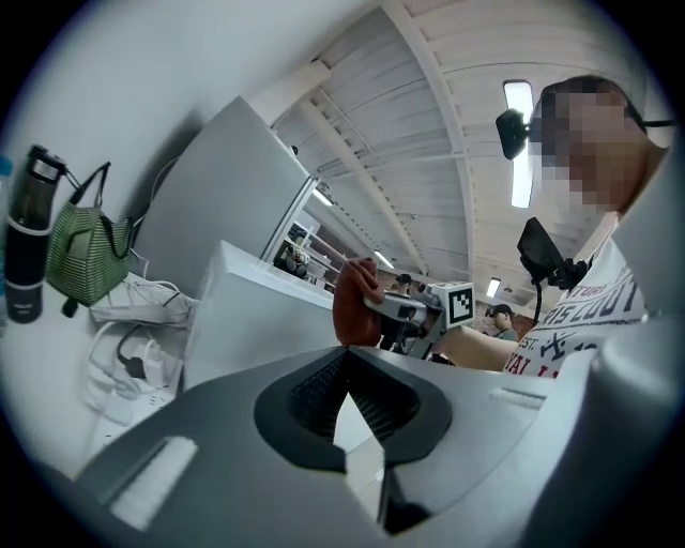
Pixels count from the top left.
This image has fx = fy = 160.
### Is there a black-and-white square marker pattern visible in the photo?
Yes, there is a white block with a black-and-white square pattern on it.

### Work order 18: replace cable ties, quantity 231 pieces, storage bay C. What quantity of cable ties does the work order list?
231 pieces

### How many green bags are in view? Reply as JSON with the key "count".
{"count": 1}

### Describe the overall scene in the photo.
A wide fisheye view looks out over a grey gripper into a large room with a white beamed ceiling and long bright lights. On the right is a person in a white printed T-shirt with their face pixelated, and a reddish-brown object is near the middle. On the left, a bag, a bottle and some cables are beside a white wall.

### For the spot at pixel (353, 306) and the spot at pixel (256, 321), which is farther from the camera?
spot at pixel (353, 306)

